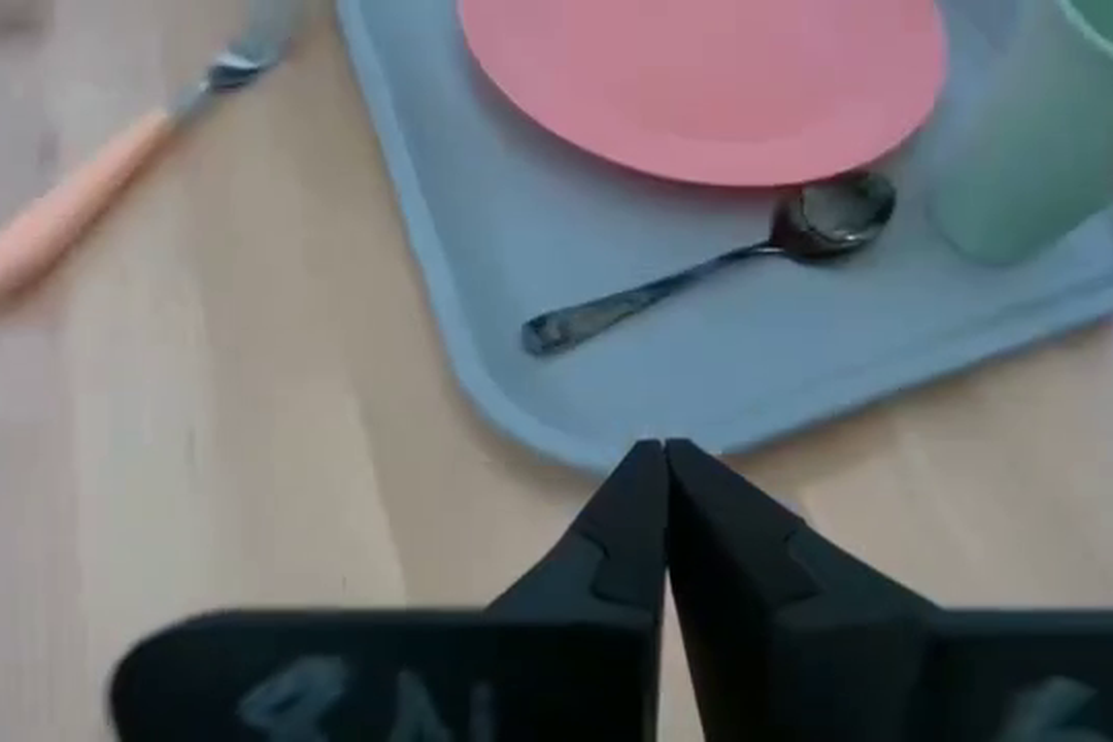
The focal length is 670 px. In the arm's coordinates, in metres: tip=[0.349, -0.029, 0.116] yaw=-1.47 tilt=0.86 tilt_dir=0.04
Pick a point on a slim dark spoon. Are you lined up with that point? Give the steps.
Slim dark spoon: pixel (835, 215)
Going straight down, the gripper lands at: (612, 613)
Error right in the image ≈ 0.100 m
Error up in the image ≈ 0.169 m
Image right, in the arm's axes = (cos(yaw), sin(yaw)) = (cos(-1.47), sin(-1.47)) = (0.101, -0.995)
Image up, in the arm's axes = (-sin(yaw), cos(yaw)) = (0.995, 0.101)
Move = error right * image right + error up * image up = 0.100 * (0.101, -0.995) + 0.169 * (0.995, 0.101) = (0.178, -0.082) m
New position = tip + move = (0.349, -0.029) + (0.178, -0.082) = (0.527, -0.111) m
Length of the move = sqrt(0.178^2 + (-0.082)^2) = 0.196 m
Lined up (within 0.02 m)? 0.196 >= 0.02, so no
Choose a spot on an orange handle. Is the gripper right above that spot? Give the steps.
Orange handle: pixel (23, 248)
Going straight down, the gripper lands at: (612, 613)
Error right in the image ≈ -0.234 m
Error up in the image ≈ 0.132 m
Image right, in the arm's axes = (cos(yaw), sin(yaw)) = (cos(-1.47), sin(-1.47)) = (0.101, -0.995)
Image up, in the arm's axes = (-sin(yaw), cos(yaw)) = (0.995, 0.101)
Move = error right * image right + error up * image up = -0.234 * (0.101, -0.995) + 0.132 * (0.995, 0.101) = (0.108, 0.246) m
New position = tip + move = (0.349, -0.029) + (0.108, 0.246) = (0.457, 0.217) m
Length of the move = sqrt(0.108^2 + 0.246^2) = 0.269 m
Lined up (within 0.02 m)? 0.269 >= 0.02, so no
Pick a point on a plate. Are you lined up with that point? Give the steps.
Plate: pixel (716, 91)
Going straight down, the gripper lands at: (612, 613)
Error right in the image ≈ 0.055 m
Error up in the image ≈ 0.257 m
Image right, in the arm's axes = (cos(yaw), sin(yaw)) = (cos(-1.47), sin(-1.47)) = (0.101, -0.995)
Image up, in the arm's axes = (-sin(yaw), cos(yaw)) = (0.995, 0.101)
Move = error right * image right + error up * image up = 0.055 * (0.101, -0.995) + 0.257 * (0.995, 0.101) = (0.261, -0.029) m
New position = tip + move = (0.349, -0.029) + (0.261, -0.029) = (0.610, -0.058) m
Length of the move = sqrt(0.261^2 + (-0.029)^2) = 0.263 m
Lined up (within 0.02 m)? 0.263 >= 0.02, so no
